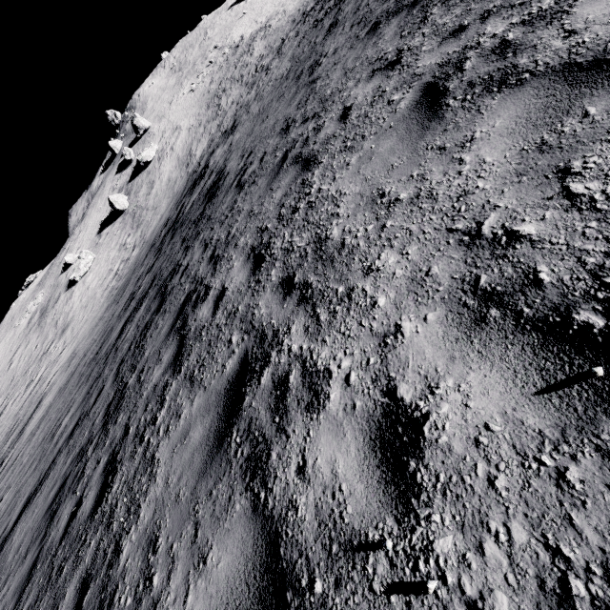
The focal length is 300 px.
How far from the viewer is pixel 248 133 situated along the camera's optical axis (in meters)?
14.5

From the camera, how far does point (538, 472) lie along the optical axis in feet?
4.29

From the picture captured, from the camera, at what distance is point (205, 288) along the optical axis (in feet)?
20.5

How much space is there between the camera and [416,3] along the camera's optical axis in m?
6.06

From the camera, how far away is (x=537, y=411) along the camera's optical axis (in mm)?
1417

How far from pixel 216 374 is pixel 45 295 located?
49391mm

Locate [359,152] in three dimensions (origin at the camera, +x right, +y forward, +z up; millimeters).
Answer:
(765, 4258, 2122)

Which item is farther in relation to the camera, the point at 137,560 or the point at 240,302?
the point at 240,302

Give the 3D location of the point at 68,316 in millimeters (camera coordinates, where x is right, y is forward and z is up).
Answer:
(-24571, 31641, -1236)

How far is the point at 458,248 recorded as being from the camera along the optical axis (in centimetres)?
221

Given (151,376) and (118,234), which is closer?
(151,376)

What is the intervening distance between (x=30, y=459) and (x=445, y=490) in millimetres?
15073

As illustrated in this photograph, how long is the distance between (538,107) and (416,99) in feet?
6.27

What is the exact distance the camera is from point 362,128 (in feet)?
15.3

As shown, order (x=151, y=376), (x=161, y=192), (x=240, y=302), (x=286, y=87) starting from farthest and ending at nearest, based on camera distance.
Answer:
(x=161, y=192), (x=286, y=87), (x=151, y=376), (x=240, y=302)

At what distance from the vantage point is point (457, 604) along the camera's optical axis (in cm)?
127

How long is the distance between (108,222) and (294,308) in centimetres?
4563

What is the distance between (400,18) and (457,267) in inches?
280

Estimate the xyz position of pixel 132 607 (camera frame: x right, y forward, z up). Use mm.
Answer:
(-1483, 2629, -2608)

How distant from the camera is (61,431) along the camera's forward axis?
31.6ft

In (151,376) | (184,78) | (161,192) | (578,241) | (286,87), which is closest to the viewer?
(578,241)

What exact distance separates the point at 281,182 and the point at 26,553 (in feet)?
27.7

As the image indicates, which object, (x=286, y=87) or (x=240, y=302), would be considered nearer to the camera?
(x=240, y=302)
